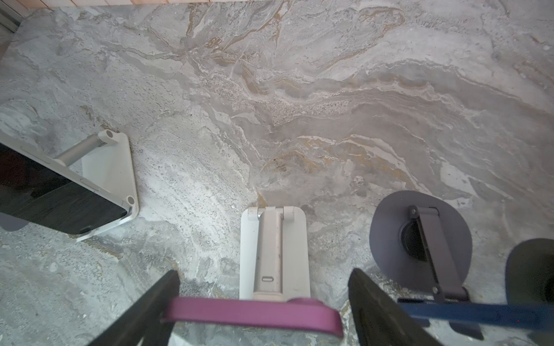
I want to know how far the marbled tabletop located at (299, 89) is from the camera. (Unit: centimetres) Roughly is fine. -> 24
How far is the purple phone located at (254, 313) from the white phone stand located at (274, 239)? (Unit: centimetres) Roughly is fine. -> 9
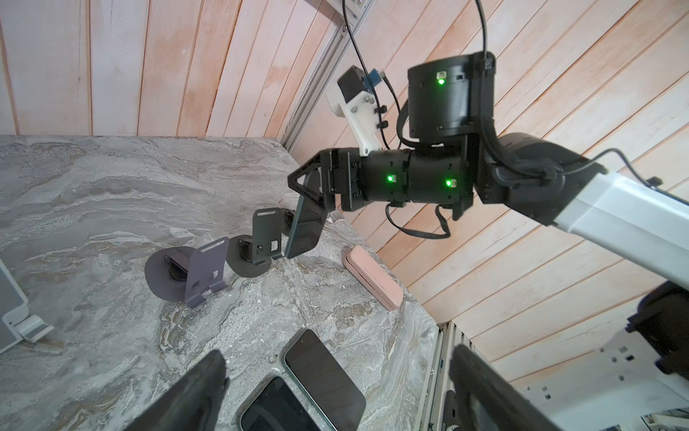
I want to know how far the spot at pixel (352, 275) is from the camera. (Unit: centimetres) Roughly is fine. -> 57
How far is the spot at pixel (115, 100) from the spot at pixel (601, 366)? (Unit: centimetres) Roughly is fine. -> 78
